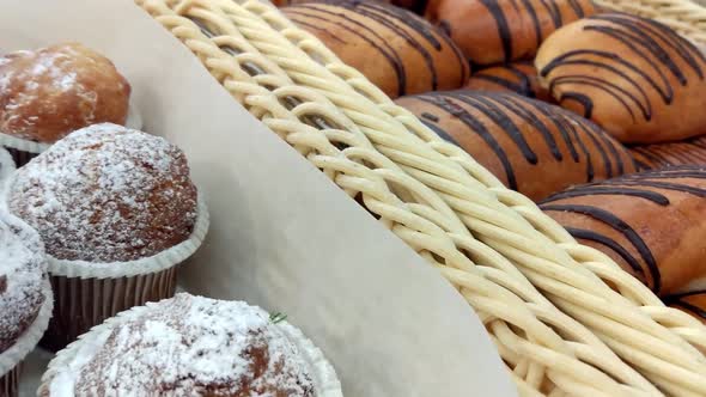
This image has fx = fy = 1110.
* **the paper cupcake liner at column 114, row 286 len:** 7.0 centimetres.
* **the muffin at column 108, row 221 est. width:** 7.1 centimetres.
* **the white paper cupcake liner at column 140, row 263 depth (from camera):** 37.9 centimetres.
